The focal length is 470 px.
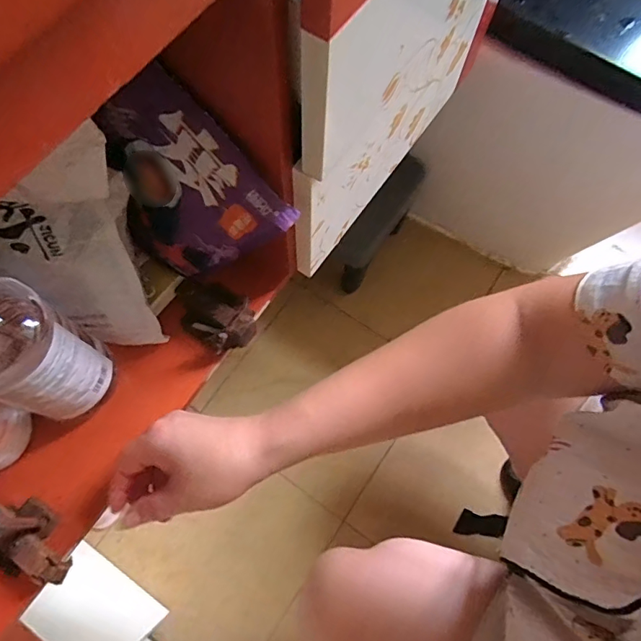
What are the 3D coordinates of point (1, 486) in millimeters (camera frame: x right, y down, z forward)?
(-246, 128, 348)

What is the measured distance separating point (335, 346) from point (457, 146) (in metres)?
0.388

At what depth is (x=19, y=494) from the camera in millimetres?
351

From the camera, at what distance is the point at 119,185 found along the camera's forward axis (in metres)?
0.322

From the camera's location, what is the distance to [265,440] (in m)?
0.308

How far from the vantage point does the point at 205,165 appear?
0.297m

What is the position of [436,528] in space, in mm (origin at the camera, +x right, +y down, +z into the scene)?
(183, 330, 738)

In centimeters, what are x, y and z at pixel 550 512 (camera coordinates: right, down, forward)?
(12.7, 10.6, 26.1)

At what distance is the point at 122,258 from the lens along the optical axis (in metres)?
0.334

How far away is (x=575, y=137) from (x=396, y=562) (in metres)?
0.543

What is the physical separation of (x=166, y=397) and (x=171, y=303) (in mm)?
82

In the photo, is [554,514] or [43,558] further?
[43,558]

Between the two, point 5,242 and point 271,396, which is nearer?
point 5,242

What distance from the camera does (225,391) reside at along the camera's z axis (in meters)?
0.820

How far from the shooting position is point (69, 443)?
360 mm

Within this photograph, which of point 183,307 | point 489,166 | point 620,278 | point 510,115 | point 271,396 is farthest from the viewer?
point 271,396

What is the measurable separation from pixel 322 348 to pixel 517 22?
21.57 inches

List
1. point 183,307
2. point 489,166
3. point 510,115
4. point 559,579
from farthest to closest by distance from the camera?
point 489,166 → point 510,115 → point 183,307 → point 559,579

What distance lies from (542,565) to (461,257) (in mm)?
724

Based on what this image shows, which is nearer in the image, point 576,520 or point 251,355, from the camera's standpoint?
point 576,520

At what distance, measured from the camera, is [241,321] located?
385 mm

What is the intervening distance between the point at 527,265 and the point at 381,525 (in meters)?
0.529

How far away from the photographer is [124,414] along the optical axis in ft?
1.222
